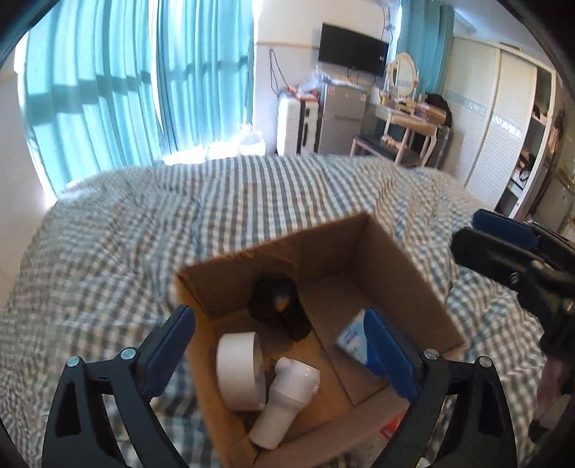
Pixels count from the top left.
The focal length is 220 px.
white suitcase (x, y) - (289, 124)
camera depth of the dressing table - 1.21 meters
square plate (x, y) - can't see any square plate
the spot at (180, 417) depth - 0.15 meters
